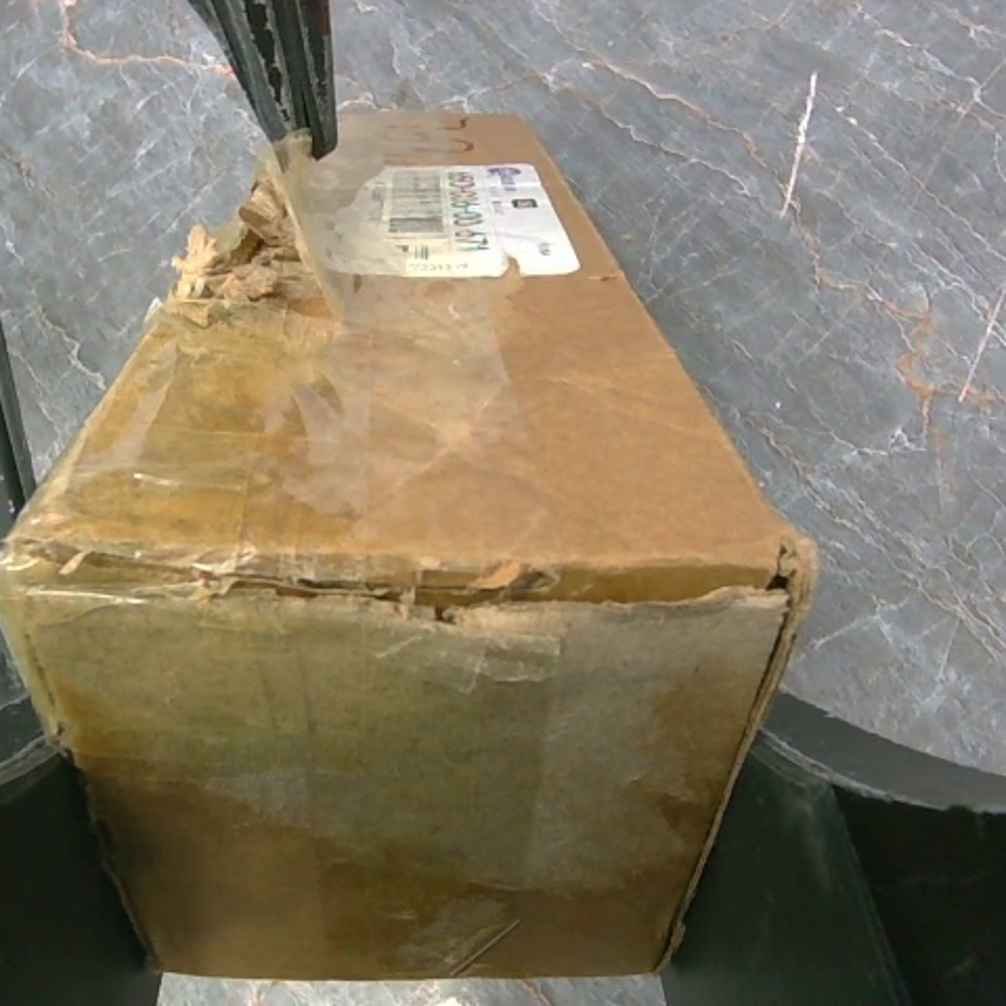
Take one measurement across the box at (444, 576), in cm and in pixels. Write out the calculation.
Actual size ≈ 8.1 cm
Opposite edges: (92, 811), (704, 403)
Size in pixels = √((704 - 92)² + (811 - 403)²) = 736 px
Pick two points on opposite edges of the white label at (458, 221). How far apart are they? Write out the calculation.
Actual size ≈ 4.3 cm
Opposite edges: (333, 225), (557, 219)
Size in pixels = √((557 - 333)² + (225 - 219)²) = 224 px
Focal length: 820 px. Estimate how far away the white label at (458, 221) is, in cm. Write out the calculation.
Depth = focal length · actual size / size in pixels = 820 · 4.3 / 224 = 15.7 cm
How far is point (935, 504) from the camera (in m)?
0.256
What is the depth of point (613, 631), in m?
0.072
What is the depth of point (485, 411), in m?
0.093
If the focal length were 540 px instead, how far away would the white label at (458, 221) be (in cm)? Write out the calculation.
Depth = focal length · actual size / size in pixels = 540 · 4.3 / 224 = 10.4 cm
